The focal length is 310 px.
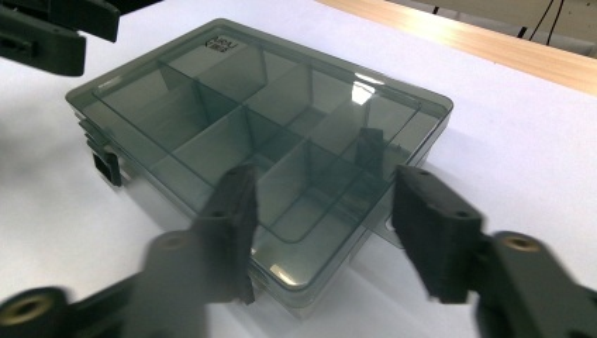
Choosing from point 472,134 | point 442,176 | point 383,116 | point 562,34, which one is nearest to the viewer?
point 383,116

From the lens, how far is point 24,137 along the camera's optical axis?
0.796ft

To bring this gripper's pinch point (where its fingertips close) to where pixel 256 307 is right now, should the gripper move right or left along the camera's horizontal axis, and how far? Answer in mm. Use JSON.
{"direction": "left", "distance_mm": 28}

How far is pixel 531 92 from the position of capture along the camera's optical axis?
232 millimetres

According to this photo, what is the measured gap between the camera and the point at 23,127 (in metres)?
0.251

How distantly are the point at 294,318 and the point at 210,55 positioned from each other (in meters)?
0.181

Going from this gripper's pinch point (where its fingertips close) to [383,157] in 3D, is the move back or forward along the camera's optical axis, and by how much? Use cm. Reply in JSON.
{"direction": "forward", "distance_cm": 3.4}

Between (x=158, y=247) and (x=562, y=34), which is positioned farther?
(x=562, y=34)

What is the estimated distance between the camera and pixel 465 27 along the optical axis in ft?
1.146

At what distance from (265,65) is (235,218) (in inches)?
6.43

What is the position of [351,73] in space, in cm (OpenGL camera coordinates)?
(3.3, 5.9, -19.1)

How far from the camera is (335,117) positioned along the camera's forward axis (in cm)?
16.8

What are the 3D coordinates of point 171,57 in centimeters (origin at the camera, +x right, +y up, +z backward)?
(-9.2, 8.1, -22.1)

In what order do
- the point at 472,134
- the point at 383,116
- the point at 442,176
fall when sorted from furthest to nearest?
the point at 472,134, the point at 442,176, the point at 383,116

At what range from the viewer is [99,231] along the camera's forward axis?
0.588 feet

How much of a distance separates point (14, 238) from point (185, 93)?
132 millimetres

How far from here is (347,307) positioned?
0.142 m

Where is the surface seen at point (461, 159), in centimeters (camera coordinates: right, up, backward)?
(10.4, 0.5, -19.5)

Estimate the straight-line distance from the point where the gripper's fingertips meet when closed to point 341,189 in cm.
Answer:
2.5

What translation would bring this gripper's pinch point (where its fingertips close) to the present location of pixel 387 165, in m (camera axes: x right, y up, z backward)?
(0.032, 0.008, -0.025)

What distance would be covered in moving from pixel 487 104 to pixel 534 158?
55 millimetres

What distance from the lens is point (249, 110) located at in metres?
0.178

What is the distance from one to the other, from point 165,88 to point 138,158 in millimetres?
67

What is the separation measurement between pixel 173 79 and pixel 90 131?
0.198ft

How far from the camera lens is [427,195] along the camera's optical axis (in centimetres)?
7.8

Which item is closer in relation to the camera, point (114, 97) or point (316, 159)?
point (316, 159)

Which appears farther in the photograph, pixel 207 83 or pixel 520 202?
pixel 207 83
